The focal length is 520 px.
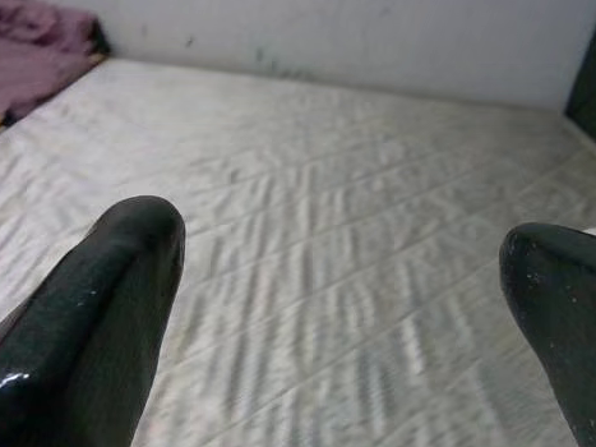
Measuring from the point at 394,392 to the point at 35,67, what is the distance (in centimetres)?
103.9

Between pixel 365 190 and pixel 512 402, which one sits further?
pixel 365 190

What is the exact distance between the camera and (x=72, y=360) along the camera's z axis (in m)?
0.062

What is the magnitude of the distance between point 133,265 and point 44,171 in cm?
86.5

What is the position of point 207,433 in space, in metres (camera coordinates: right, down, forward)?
(-0.084, 0.195, 0.491)

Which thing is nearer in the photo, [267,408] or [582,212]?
[267,408]

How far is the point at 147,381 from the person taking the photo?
0.292ft

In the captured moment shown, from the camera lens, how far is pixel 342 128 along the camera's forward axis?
112.7 cm

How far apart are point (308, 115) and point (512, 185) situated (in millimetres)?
462

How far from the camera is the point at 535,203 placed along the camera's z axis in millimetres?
941

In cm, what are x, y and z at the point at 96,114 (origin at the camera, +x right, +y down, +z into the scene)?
(-40.5, -22.0, 104.4)

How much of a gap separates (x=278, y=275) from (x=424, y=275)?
206mm

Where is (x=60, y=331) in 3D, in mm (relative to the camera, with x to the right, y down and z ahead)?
(-28, 13, 63)

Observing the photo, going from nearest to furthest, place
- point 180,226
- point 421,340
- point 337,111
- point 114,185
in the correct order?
point 180,226, point 421,340, point 114,185, point 337,111

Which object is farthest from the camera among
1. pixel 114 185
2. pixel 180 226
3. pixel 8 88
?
pixel 8 88

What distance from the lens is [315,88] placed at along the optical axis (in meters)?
1.322

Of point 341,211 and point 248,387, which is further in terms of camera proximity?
point 341,211

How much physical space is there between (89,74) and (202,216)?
0.651 m

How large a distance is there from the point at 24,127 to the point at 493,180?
0.894 metres

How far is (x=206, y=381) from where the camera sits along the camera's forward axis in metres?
0.540

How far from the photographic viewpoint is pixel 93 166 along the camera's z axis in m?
0.877

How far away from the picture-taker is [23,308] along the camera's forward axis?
2.69 inches

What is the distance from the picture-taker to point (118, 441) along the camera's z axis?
0.254 feet
